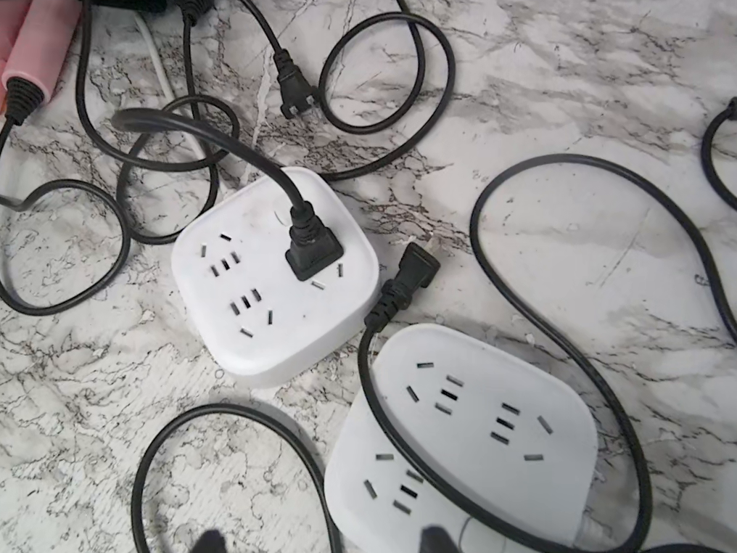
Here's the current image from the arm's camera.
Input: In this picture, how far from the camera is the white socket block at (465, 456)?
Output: I'd estimate 0.209 meters.
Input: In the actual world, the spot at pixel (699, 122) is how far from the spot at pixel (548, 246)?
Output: About 0.119 meters, straight-line.
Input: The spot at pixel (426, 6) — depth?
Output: Depth: 0.369 meters.
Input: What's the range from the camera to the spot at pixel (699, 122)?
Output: Estimated at 0.306 meters.
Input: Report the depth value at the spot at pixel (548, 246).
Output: Around 0.280 meters.
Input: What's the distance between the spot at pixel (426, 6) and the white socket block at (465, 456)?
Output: Just about 0.303 meters.
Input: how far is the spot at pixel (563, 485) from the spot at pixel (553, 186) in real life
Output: ~0.160 meters
